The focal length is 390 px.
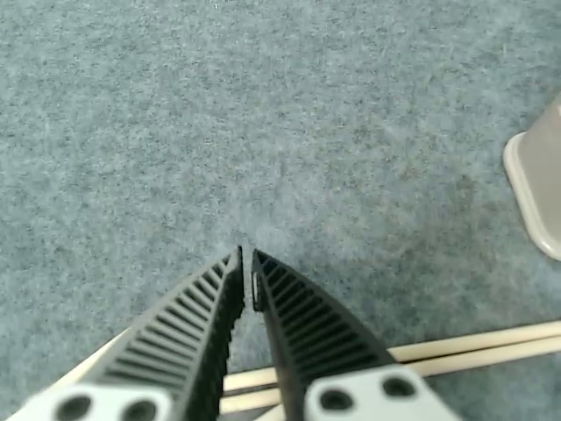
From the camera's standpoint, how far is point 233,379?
16.2 centimetres

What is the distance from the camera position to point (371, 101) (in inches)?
8.79

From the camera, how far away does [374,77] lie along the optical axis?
230mm

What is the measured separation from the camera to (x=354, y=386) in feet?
0.234

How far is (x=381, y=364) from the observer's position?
7.9cm

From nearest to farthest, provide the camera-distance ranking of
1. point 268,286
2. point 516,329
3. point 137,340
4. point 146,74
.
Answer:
1. point 137,340
2. point 268,286
3. point 516,329
4. point 146,74

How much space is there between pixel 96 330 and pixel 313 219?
11.0 centimetres

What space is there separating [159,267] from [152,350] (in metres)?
0.107

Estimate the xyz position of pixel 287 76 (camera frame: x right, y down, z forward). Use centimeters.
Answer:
(0.4, -8.0, 23.4)

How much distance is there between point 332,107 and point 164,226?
112 mm

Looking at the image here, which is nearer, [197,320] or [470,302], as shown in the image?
[197,320]

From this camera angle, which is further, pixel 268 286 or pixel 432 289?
pixel 432 289

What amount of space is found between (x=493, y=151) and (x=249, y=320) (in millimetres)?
150

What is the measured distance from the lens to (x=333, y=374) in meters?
0.078

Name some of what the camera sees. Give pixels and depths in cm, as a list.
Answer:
- basket (540, 192): 18.6 cm

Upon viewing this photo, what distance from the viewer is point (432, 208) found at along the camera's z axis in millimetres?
193

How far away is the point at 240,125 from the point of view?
0.220m

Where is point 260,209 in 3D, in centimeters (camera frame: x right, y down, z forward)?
(-0.9, -0.1, 19.7)
